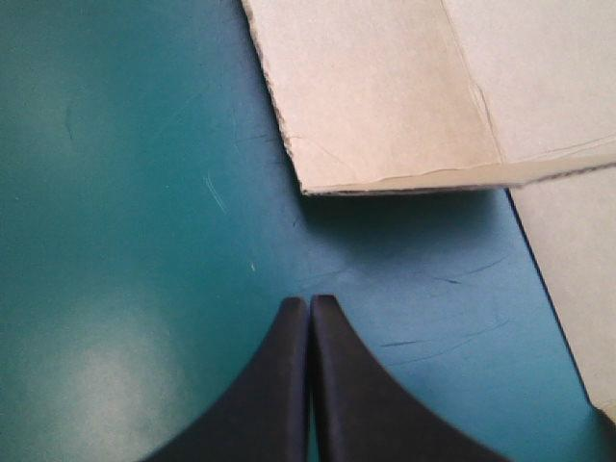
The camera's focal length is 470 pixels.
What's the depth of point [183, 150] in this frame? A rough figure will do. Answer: 208 millimetres
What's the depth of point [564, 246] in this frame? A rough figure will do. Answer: 197 millimetres
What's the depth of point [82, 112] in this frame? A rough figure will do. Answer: 213 millimetres
